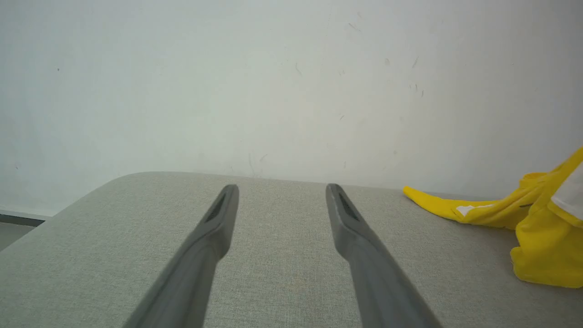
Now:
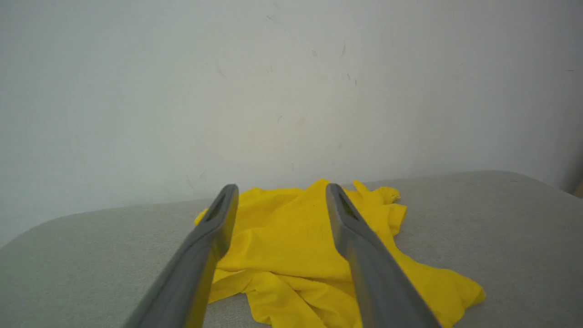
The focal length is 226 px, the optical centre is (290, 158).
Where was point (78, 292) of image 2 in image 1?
[173, 225]
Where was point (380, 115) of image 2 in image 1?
[440, 128]
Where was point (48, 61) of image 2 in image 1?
[160, 42]
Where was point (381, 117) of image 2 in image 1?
[441, 131]
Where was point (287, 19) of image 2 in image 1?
[365, 28]
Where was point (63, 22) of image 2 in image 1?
[178, 12]
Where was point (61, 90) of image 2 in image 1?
[166, 68]
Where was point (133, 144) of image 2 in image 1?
[212, 121]
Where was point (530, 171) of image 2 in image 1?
out of view
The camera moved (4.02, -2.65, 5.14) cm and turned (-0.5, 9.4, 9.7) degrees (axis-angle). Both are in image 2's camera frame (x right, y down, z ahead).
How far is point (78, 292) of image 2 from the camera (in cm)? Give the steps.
Same point in image 1: (173, 225)
Lens distortion: too large to triangulate
Estimated depth: about 24.5 cm
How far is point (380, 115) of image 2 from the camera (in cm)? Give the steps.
Same point in image 1: (440, 128)
Lens distortion: small
With the camera's turn undone = (440, 128) rotated by (0.5, -9.4, -9.7) degrees = (385, 109)
Shift in y = 109 - 115 = -6 px, too small to triangulate
Estimated depth: about 56.7 cm
